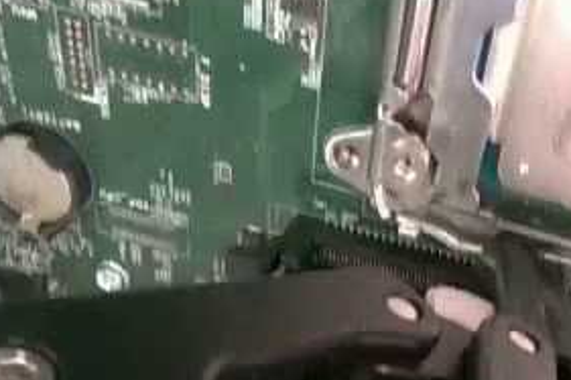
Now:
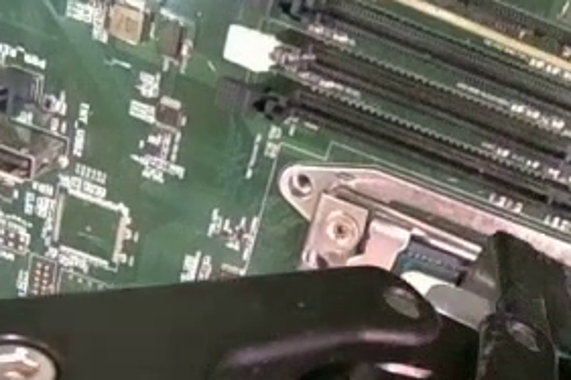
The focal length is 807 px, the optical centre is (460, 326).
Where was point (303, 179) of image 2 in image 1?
out of view
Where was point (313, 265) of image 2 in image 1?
out of view
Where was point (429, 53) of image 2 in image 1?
out of view
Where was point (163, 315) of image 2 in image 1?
on the gripper
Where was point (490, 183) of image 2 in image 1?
out of view
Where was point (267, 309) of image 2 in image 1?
on the gripper
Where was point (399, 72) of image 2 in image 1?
out of view
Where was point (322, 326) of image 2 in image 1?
on the gripper
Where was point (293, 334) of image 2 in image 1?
on the gripper
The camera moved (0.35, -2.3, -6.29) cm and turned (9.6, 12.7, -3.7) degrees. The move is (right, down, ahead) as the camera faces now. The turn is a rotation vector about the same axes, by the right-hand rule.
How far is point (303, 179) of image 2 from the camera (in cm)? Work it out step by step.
Match in image 1: out of view, so can't triangulate
Depth ≈ 18.7 cm
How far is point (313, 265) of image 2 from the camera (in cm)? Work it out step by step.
Match in image 1: out of view, so can't triangulate
Depth ≈ 18.9 cm
